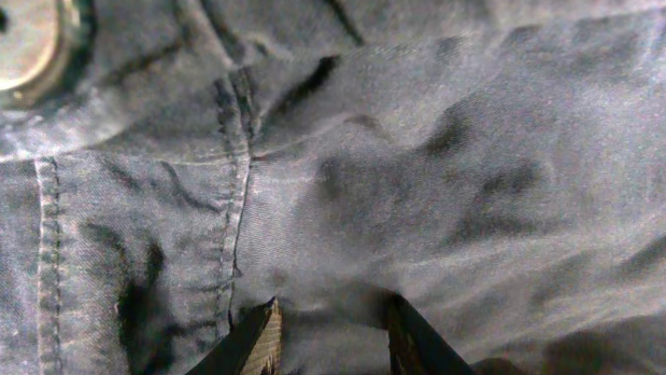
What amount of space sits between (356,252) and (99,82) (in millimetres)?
70

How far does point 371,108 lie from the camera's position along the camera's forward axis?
0.082 m

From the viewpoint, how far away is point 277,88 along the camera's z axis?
0.080m

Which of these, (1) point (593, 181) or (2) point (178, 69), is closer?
(2) point (178, 69)

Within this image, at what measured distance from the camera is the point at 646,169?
0.104 metres

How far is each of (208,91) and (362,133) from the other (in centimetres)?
3.7

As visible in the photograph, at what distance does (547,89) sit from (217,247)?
9.6 centimetres

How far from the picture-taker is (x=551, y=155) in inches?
3.88

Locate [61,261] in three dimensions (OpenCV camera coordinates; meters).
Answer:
(-0.064, 0.017, 0.082)

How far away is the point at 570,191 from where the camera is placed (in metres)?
0.102

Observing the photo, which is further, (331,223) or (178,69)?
(331,223)

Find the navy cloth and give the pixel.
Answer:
(423, 178)

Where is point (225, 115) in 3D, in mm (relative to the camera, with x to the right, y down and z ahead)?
(-23, -16, 76)

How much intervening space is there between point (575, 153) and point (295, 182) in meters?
0.081

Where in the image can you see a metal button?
[23,39]

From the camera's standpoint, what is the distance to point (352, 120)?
0.085 m

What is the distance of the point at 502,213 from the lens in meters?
0.100

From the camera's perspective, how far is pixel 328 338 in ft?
0.349
